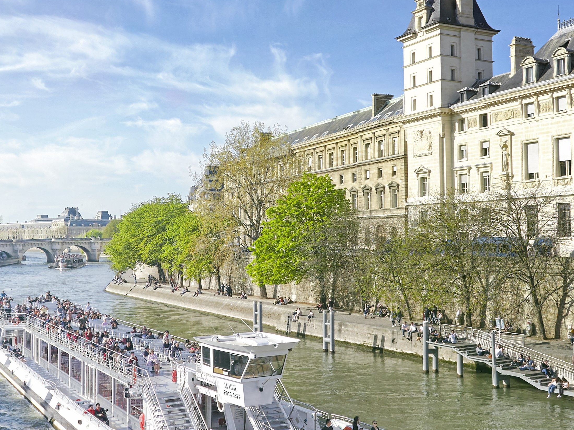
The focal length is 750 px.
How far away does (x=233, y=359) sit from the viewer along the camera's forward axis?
23.6m

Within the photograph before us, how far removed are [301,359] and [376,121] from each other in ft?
102

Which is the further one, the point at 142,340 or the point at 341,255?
the point at 341,255

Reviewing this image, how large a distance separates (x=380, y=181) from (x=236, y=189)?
44.3 ft

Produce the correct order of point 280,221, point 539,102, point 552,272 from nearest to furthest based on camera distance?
point 552,272 → point 539,102 → point 280,221

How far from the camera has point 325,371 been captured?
42.0m

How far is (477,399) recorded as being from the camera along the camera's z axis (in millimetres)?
34645

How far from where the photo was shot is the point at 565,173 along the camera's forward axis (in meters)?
49.1

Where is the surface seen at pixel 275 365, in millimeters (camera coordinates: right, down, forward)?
(-388, 4722, 23836)

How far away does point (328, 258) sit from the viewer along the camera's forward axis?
59.7 m

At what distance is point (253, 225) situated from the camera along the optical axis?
2716 inches

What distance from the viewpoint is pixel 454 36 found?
202ft

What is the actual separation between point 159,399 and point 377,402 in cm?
1285

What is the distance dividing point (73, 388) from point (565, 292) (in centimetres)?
2601

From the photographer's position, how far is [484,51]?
63022 millimetres

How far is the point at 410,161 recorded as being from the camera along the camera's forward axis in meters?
64.0

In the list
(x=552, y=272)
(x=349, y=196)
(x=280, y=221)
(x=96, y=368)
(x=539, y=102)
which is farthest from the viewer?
(x=349, y=196)

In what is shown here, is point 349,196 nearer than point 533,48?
No

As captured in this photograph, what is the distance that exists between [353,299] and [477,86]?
1957 cm

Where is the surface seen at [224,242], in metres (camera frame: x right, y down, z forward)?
(-5.90, 2.53, 69.79)

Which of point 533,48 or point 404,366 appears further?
point 533,48

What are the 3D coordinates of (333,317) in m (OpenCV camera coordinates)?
(2.89, 6.62, 49.20)

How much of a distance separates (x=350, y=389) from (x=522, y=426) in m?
9.11
